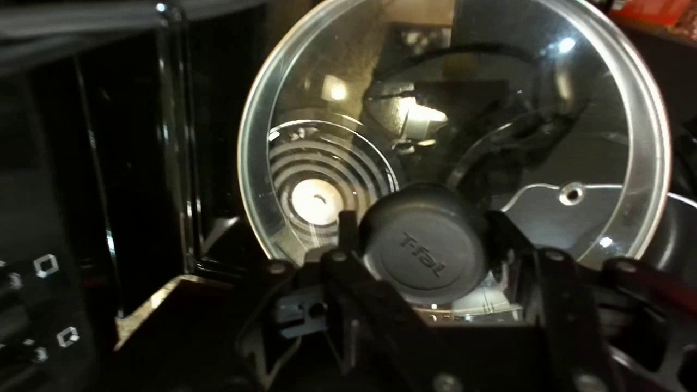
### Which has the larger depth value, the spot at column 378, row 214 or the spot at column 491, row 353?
the spot at column 378, row 214

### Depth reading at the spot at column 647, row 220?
about 0.180 m

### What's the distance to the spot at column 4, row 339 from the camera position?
about 0.271 m

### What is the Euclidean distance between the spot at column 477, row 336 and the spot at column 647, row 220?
about 0.137 m

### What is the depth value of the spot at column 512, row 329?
about 0.095 m

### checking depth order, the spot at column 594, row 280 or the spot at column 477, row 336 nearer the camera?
the spot at column 477, row 336

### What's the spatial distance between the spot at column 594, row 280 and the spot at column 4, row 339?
about 0.350 m

